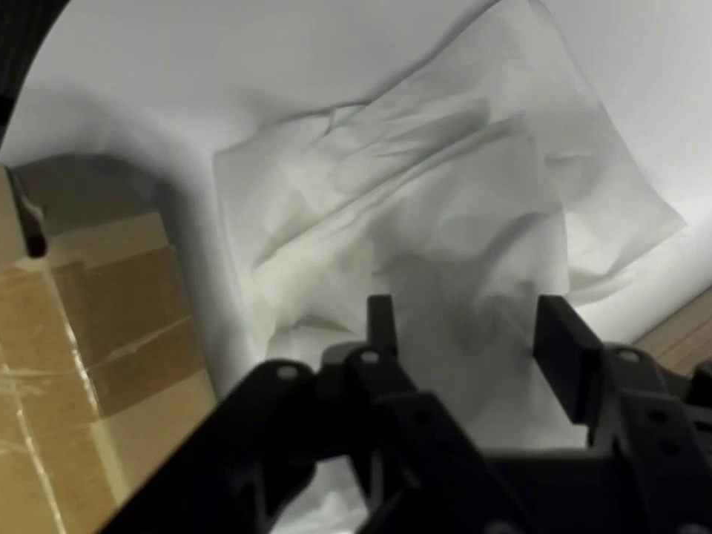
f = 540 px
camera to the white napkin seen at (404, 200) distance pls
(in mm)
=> About 194 mm from the camera.
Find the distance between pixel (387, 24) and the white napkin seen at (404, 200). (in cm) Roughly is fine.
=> Just about 7 cm.
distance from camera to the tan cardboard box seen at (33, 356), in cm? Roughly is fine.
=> About 18 cm.
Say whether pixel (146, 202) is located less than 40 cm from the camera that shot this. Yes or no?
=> Yes
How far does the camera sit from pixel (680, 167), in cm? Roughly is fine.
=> It's roughly 22 cm from the lens.
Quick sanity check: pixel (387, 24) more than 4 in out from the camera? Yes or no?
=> Yes
